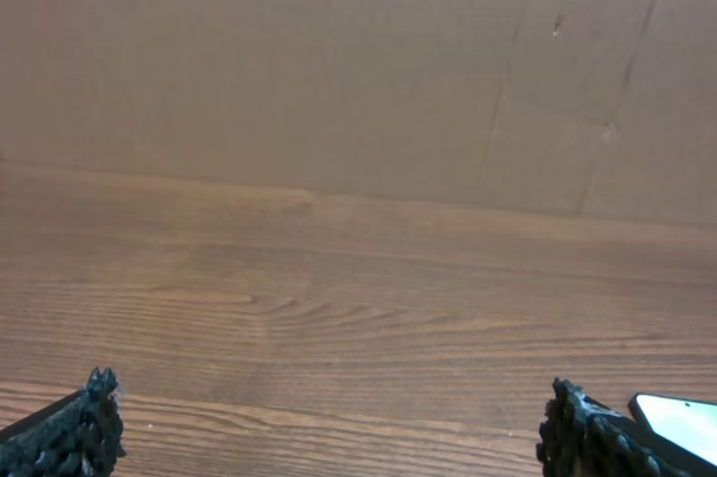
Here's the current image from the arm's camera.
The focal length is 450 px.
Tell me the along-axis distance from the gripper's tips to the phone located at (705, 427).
0.148 m
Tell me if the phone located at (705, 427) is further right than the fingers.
yes
